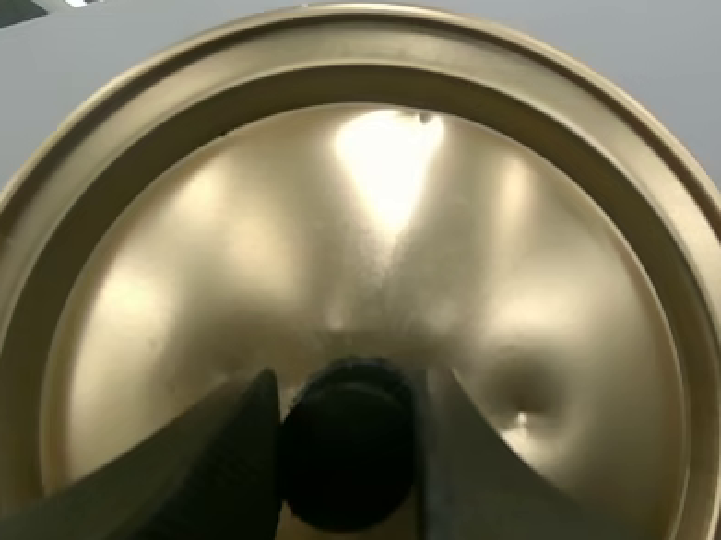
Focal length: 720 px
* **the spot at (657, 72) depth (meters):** 0.413
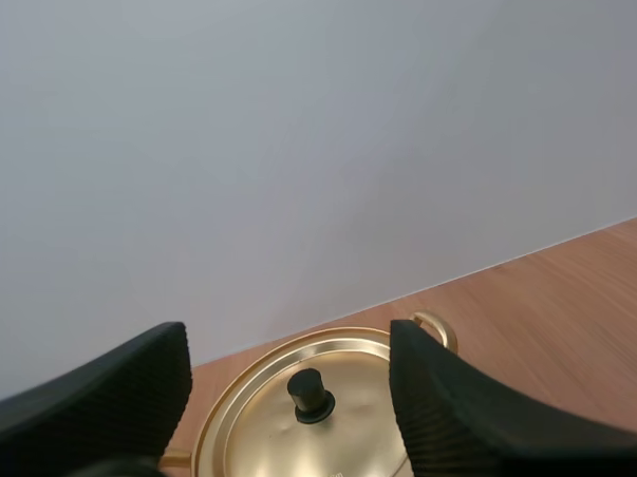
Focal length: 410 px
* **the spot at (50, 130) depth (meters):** 0.372
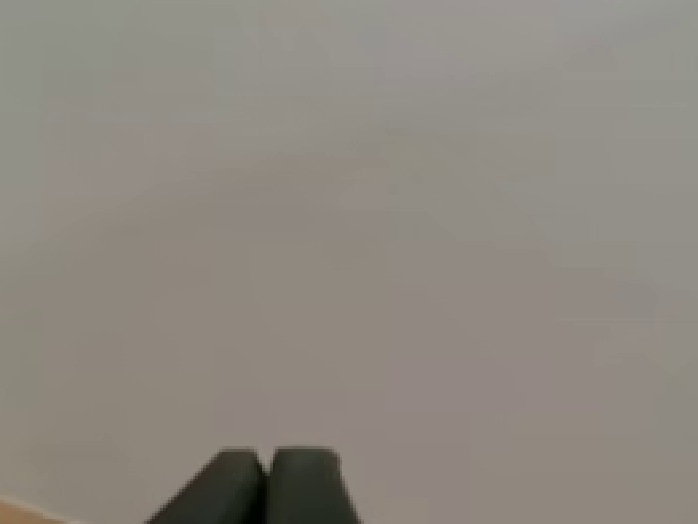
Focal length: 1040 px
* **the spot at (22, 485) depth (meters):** 0.554
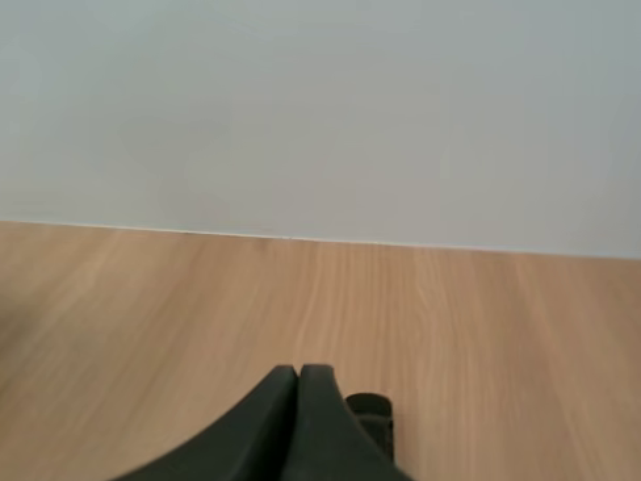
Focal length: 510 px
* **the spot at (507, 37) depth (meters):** 0.340
